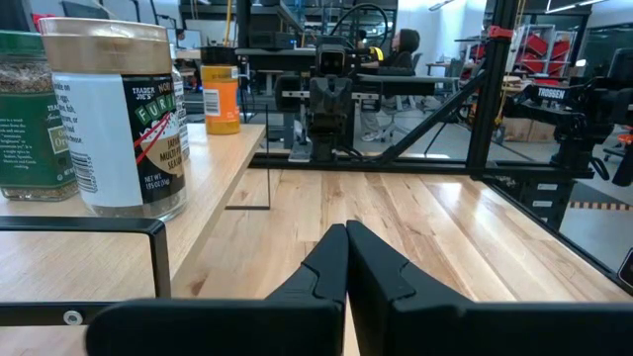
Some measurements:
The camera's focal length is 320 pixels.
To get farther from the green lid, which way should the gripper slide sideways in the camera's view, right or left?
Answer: right
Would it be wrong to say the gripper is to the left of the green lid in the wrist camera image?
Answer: yes
